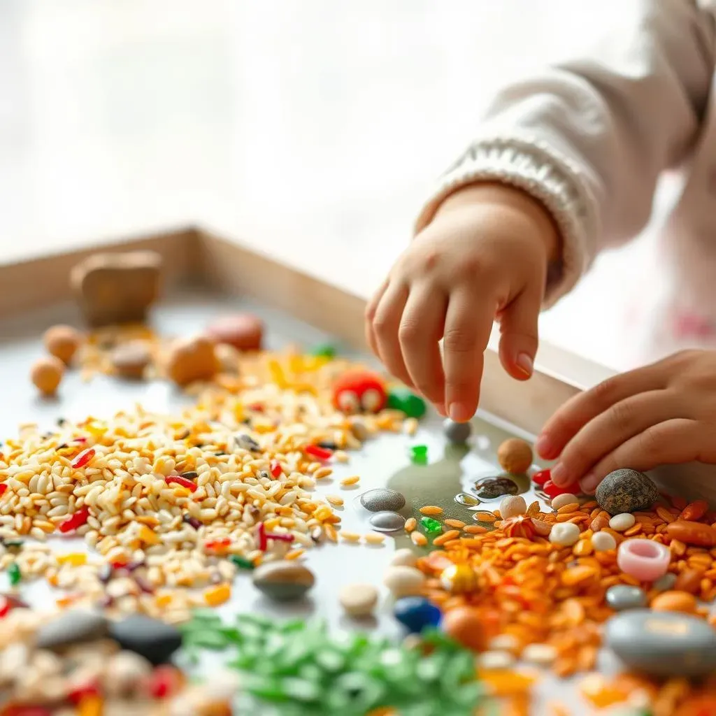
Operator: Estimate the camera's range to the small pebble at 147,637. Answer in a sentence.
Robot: It's about 0.451 m away.
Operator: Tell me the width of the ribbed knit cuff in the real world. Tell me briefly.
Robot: Something like 0.071 m.
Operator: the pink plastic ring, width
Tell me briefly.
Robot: Something like 0.019 m.
